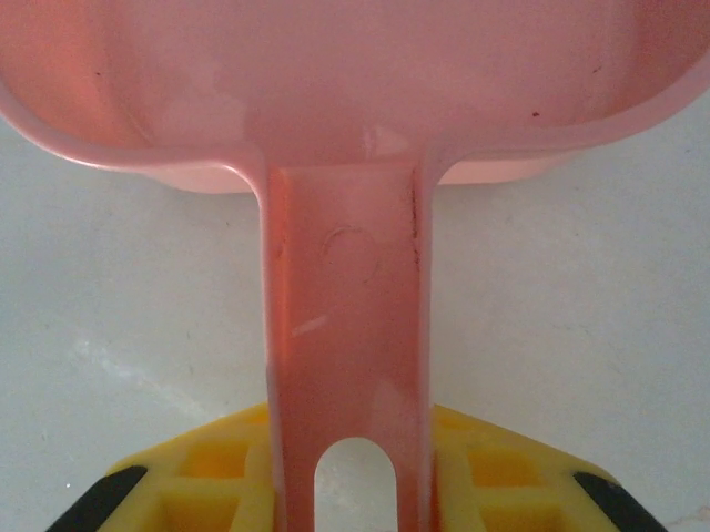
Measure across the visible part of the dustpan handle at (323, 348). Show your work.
Real size ≈ 2.4 cm
Opposite edges: (268, 349), (427, 348)
Apparent size = sqrt((427 - 268)^2 + (349 - 348)^2) = 159 px
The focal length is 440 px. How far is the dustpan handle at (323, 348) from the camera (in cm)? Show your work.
Depth = focal length * real size / apparent size = 440 * 2.4 / 159 = 6.6 cm
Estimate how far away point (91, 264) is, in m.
0.116
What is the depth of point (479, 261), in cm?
11.1
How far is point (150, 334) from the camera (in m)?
0.116
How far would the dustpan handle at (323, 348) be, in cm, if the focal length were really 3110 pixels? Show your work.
Depth = focal length * real size / apparent size = 3110 * 2.4 / 159 = 46.9 cm
